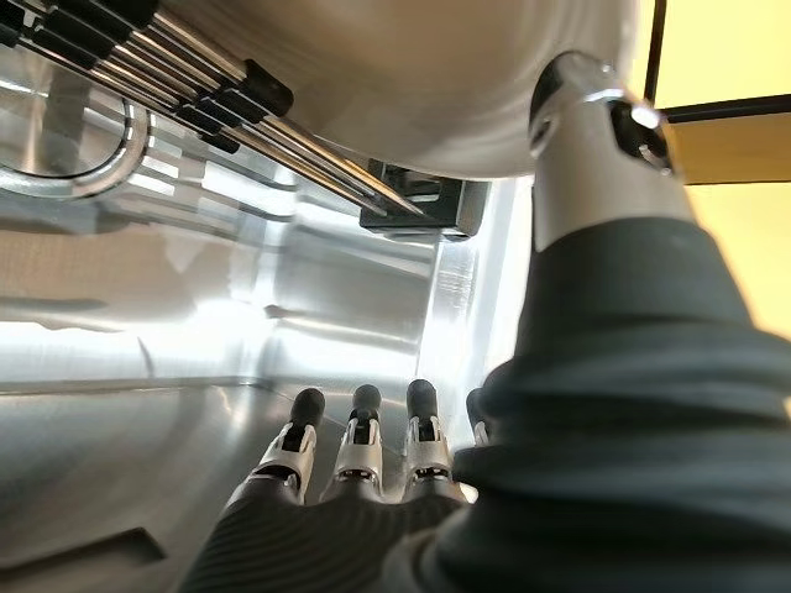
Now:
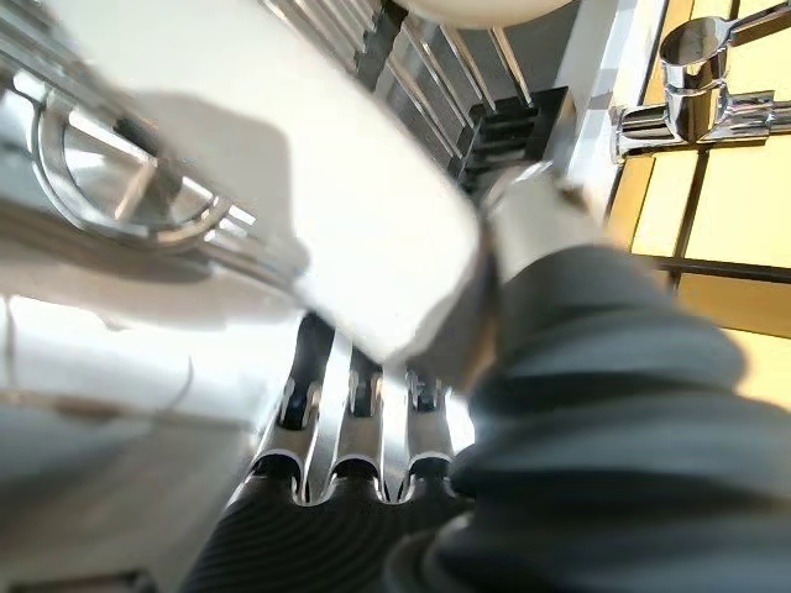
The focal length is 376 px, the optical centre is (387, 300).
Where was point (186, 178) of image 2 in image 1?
[87, 112]
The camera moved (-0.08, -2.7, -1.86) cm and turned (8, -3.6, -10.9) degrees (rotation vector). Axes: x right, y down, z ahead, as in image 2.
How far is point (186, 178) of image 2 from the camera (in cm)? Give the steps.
Same point in image 1: (87, 112)
Lens distortion: small
With the camera's turn undone = (87, 112) rotated by (-8, 3.6, 10.9) degrees = (172, 135)
Shift in y = 135 - 178 = -43 px
Pixels from centre = 135 - 300 = -165 px
Depth = (focal length * move down - pixels from centre * move ahead) / shift = (376 * (-2.7) - (-165) * (-1.86)) / (-43) = (-1015.2 - 306.9) / (-43) = -1322.1 / (-43) = 30.7 cm
